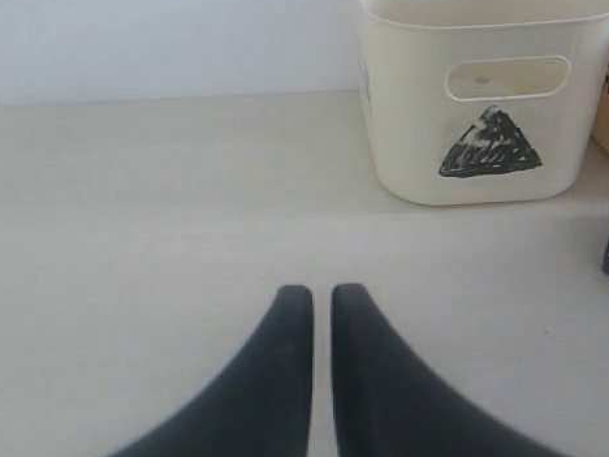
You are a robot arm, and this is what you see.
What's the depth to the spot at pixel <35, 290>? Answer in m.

0.431 m.

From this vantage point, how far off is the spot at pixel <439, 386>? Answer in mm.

77 mm.

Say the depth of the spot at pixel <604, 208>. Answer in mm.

462 mm.

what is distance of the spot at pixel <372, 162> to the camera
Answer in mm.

543 mm.

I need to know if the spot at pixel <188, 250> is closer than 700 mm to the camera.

Yep.

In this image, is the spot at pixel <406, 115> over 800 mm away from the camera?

Nope.

